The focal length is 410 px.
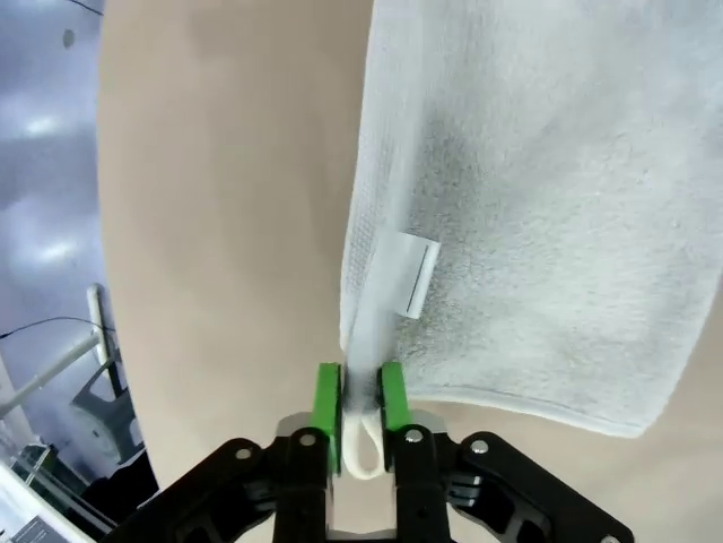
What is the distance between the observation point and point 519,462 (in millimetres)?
91

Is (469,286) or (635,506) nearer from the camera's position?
(469,286)

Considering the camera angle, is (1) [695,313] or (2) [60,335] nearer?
(1) [695,313]

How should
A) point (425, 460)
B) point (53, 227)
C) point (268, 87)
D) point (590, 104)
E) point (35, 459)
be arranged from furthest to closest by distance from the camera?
point (35, 459)
point (53, 227)
point (268, 87)
point (590, 104)
point (425, 460)

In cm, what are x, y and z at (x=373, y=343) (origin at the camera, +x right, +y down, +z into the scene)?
(0.5, 2.3, 14.9)

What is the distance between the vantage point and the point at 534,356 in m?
0.166

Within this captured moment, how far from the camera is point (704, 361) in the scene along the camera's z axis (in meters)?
0.148

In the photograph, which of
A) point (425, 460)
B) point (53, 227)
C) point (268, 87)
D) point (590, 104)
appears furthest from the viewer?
point (53, 227)

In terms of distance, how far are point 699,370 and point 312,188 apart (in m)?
0.210

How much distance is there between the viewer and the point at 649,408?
0.157 metres

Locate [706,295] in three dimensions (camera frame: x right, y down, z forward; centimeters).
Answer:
(15.5, 0.7, 13.5)

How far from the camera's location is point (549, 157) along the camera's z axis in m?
0.140

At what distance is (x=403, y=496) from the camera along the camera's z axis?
0.268 feet

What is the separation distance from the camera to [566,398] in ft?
0.545

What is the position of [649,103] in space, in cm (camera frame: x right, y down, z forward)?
(11.3, -6.8, 12.1)

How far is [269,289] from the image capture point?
198mm

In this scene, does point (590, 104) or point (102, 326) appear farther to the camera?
point (102, 326)

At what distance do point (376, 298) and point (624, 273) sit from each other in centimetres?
10.4

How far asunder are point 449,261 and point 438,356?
0.141ft

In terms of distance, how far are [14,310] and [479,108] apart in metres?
2.802

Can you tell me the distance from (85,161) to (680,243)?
1756 millimetres

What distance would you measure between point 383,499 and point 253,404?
0.103 metres

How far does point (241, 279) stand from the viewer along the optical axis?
0.201 meters
